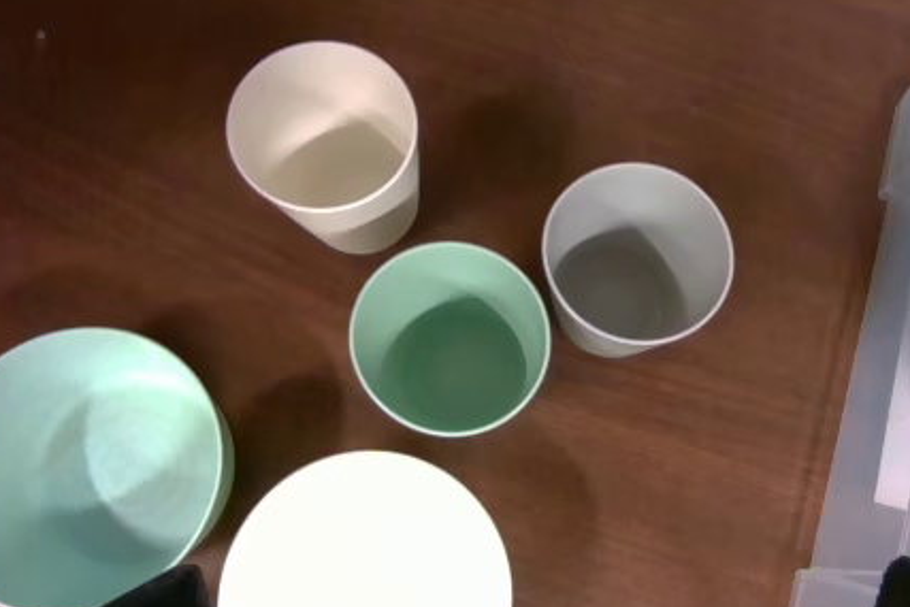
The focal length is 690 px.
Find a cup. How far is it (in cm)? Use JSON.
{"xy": [322, 122], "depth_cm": 32.9}
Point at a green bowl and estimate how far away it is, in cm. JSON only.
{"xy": [79, 463], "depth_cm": 33.1}
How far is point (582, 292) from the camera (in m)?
0.359
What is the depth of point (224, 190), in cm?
36.5
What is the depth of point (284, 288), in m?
0.356
